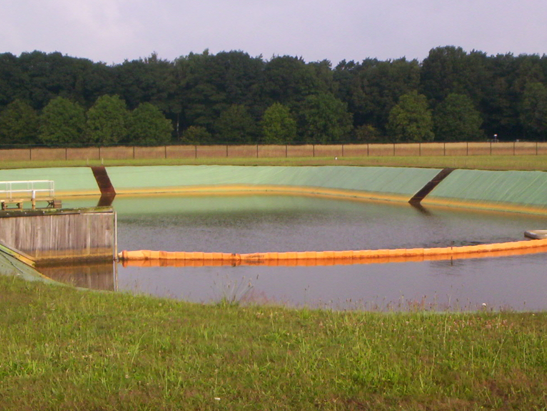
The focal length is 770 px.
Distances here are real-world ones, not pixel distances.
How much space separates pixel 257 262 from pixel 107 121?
62684mm

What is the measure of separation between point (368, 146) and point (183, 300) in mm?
58793

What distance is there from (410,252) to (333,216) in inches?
464

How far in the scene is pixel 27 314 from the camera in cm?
1018

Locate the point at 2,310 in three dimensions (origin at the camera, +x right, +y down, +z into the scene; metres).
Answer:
(-3.55, 1.38, 10.36)

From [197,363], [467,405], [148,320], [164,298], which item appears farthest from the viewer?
[164,298]

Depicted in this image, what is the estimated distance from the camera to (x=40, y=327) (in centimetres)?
945

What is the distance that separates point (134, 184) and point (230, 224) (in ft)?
58.3

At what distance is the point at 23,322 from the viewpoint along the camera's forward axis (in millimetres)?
9731

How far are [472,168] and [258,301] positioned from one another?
2975cm

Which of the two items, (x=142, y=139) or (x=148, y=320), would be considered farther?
(x=142, y=139)

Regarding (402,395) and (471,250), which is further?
(471,250)

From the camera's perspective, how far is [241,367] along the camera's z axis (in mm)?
7499

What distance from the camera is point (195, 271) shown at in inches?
755

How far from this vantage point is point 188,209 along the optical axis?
1454 inches

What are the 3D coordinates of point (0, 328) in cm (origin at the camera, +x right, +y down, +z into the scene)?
(-321, 144, 928)

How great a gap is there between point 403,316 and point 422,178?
31964 millimetres

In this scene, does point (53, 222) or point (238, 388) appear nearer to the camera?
point (238, 388)

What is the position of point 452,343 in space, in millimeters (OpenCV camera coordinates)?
(1921, 1476, 8172)

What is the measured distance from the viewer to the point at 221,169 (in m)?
50.6

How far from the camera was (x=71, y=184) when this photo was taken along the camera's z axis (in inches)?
1793

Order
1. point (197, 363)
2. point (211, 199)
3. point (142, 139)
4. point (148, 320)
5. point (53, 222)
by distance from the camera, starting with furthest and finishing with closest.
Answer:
point (142, 139) > point (211, 199) > point (53, 222) > point (148, 320) > point (197, 363)

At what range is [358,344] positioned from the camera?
8139mm
